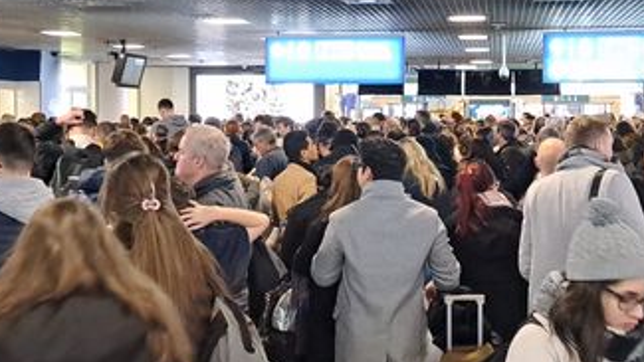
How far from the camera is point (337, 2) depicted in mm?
13546

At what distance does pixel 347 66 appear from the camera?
600 inches

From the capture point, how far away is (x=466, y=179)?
5.42m

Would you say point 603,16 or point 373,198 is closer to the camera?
point 373,198

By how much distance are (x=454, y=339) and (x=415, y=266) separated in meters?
0.83

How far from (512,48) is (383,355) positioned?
1807 centimetres

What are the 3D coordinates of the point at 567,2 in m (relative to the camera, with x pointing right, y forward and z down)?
(3.12, 13.63, -2.26)

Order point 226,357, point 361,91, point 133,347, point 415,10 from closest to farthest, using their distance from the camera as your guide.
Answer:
point 133,347
point 226,357
point 415,10
point 361,91

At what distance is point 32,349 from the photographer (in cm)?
236

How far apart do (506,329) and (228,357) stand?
2.40 m

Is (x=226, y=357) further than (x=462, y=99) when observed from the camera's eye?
No

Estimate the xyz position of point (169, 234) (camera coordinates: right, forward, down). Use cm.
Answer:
(-46, 332, 16)

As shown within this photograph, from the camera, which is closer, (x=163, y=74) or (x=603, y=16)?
(x=603, y=16)

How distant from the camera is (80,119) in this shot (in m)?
10.4

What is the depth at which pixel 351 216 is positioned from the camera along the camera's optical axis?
15.0 ft

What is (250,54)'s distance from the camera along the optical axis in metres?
25.1

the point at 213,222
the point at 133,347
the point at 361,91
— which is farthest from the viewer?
the point at 361,91

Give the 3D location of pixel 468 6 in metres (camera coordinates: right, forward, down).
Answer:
(1.93, 14.21, -2.30)

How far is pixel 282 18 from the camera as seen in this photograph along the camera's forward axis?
1573cm

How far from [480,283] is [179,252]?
236 cm

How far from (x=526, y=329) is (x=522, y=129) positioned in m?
14.1

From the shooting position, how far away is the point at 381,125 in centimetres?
1212

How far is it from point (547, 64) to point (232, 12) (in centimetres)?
439
